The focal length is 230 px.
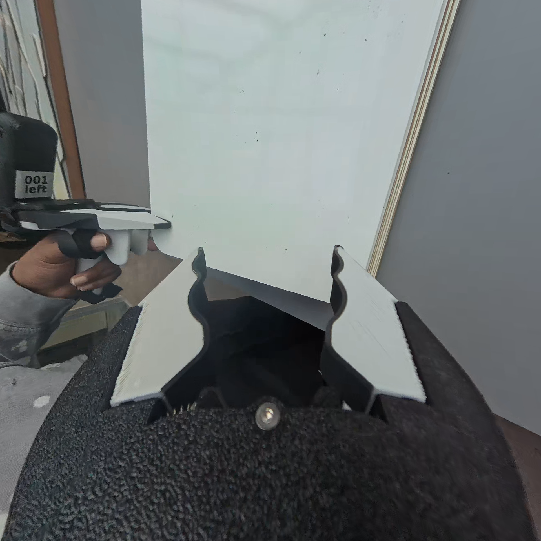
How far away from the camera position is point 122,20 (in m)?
0.383

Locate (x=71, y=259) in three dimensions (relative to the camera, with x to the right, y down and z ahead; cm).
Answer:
(-23.6, -1.3, 27.0)

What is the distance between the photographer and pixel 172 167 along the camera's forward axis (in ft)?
0.831

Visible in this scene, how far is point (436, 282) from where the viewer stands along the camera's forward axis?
0.559 ft

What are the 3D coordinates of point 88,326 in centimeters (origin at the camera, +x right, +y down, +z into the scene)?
(-293.0, 90.4, 365.1)

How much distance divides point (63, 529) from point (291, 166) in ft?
0.715

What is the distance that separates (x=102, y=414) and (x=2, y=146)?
1.014 ft

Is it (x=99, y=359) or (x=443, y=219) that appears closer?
(x=99, y=359)

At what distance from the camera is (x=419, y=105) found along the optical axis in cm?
14.4

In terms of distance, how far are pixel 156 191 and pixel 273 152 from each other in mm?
150

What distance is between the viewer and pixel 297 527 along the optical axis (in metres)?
0.038

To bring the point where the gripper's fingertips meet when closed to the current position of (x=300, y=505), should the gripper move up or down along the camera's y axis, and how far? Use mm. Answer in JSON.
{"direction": "down", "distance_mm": 56}

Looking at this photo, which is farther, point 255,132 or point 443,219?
point 255,132

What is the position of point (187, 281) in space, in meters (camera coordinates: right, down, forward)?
(-0.037, 0.005, 0.101)

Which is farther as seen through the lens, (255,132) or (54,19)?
(54,19)

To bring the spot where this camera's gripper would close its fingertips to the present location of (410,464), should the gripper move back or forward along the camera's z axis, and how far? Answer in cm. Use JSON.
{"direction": "back", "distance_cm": 10.8}

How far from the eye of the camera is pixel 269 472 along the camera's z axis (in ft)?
0.143

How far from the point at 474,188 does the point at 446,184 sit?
1.6 centimetres

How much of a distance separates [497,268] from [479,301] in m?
0.024

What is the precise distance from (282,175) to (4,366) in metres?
0.372

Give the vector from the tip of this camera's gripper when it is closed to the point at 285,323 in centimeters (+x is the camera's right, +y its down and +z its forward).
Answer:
(1.9, 8.0, 12.6)

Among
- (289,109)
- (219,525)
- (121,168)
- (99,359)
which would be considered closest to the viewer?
(219,525)

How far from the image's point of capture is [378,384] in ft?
0.204

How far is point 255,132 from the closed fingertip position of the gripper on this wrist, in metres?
0.129

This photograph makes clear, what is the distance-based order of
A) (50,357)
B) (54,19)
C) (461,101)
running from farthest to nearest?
(50,357)
(54,19)
(461,101)

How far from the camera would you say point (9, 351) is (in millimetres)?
275

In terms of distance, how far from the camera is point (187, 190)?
249mm
